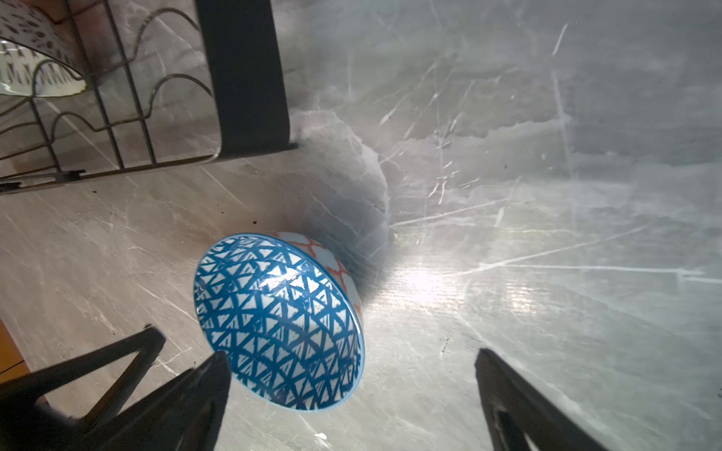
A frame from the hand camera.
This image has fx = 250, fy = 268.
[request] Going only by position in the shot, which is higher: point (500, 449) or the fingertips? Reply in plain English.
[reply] In the shot, the fingertips appear higher than point (500, 449).
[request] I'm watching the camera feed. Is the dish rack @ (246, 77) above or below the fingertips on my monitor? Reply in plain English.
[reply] The dish rack @ (246, 77) appears above the fingertips in the photo.
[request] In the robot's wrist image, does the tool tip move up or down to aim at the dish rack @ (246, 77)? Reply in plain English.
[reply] Up from the camera's view.
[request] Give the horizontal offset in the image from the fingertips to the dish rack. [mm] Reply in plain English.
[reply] Maybe 45 millimeters left.
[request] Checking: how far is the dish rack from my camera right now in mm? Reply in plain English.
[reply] Depth: 113 millimeters.
